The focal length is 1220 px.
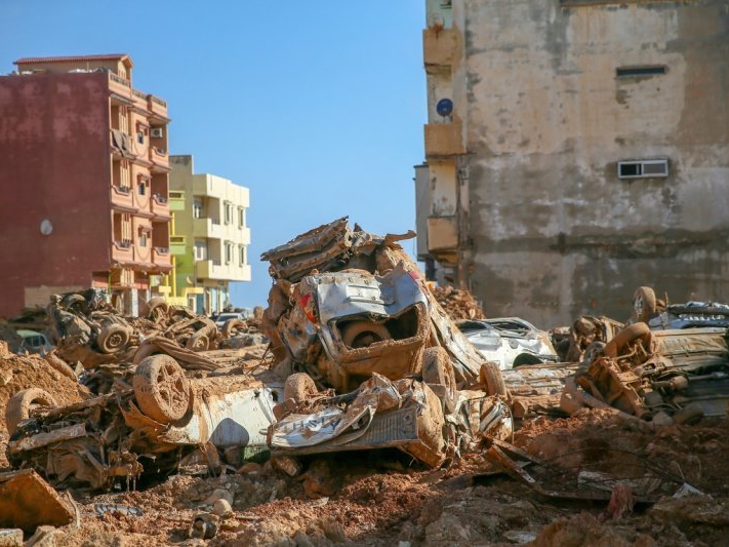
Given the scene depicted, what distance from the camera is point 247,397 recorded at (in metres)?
14.2

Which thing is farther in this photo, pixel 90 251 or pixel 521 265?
pixel 90 251

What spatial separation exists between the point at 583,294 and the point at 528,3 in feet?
27.5

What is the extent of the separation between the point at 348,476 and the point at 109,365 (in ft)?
43.4

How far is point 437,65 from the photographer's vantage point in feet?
117

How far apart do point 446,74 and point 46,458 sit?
26.0m

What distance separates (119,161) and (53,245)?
5.14 m

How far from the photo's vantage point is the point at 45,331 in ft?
120

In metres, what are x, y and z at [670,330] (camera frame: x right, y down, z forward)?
(4.30, 0.81, 17.25)

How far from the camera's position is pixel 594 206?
1376 inches

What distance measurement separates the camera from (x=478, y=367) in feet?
56.7

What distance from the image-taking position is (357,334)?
50.3 ft

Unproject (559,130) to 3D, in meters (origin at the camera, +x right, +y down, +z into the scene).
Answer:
(5.58, -4.08, 35.05)

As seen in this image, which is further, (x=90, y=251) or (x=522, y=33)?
(x=90, y=251)

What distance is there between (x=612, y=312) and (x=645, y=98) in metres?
6.13

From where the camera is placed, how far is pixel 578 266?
35.0m

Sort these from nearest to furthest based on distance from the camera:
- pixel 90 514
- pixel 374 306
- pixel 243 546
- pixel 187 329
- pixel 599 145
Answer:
pixel 243 546 < pixel 90 514 < pixel 374 306 < pixel 187 329 < pixel 599 145

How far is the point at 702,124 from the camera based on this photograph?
34.6 meters

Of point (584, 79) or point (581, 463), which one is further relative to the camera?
point (584, 79)

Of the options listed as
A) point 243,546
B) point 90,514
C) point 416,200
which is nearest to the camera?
point 243,546

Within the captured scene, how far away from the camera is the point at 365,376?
15072mm

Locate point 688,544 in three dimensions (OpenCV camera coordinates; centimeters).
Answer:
(223, 186, 843)

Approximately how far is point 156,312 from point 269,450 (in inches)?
812
